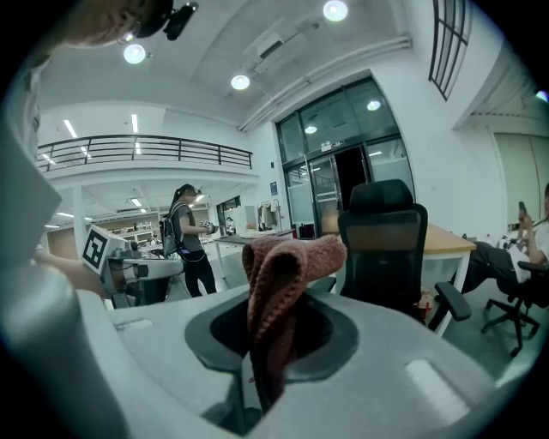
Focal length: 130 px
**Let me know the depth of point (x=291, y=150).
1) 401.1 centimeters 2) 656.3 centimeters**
1) 401.1 centimeters

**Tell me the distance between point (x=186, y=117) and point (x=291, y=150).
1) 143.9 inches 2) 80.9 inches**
1) 143.9 inches

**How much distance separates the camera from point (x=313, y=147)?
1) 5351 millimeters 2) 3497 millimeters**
2) 3497 millimeters

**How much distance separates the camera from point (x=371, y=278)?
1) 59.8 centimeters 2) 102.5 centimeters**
1) 59.8 centimeters

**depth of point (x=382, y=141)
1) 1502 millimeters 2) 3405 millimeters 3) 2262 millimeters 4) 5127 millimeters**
3) 2262 millimeters

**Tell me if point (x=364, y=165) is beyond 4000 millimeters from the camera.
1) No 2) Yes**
1) No

